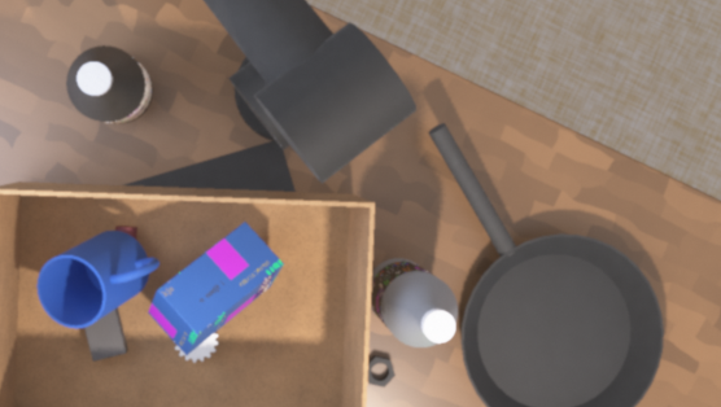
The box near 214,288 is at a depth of 1.42 m.
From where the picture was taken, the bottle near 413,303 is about 1.32 m away.
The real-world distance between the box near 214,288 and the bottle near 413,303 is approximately 0.23 m.
